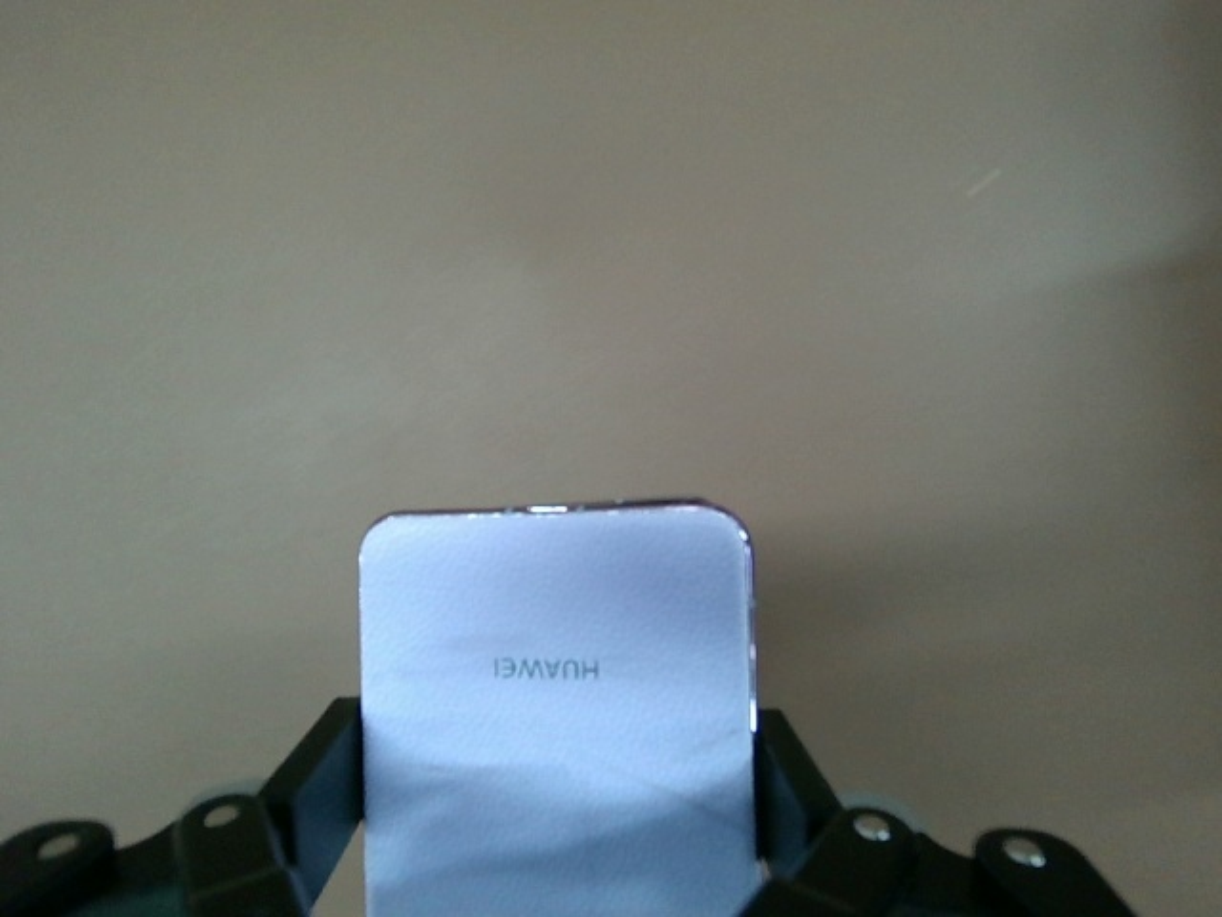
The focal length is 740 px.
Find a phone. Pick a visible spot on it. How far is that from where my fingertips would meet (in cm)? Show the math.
Where the fingertips would meet: at (567, 730), depth ≈ 16.4 cm
Phone: at (558, 654), depth ≈ 13.9 cm
Ahead = object depth - fingertip depth = 13.9 - 16.4 = -2.5 cm
Right of the fingertips ≈ 0.0 cm
Down from the fingertips ≈ -2.3 cm
Distance = √(ahead² + right² + down²) = √((-2.5)² + 0.0² + (-2.3)²) = 3.4 cm
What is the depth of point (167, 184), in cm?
29.0
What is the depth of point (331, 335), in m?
0.290
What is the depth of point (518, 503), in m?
0.291
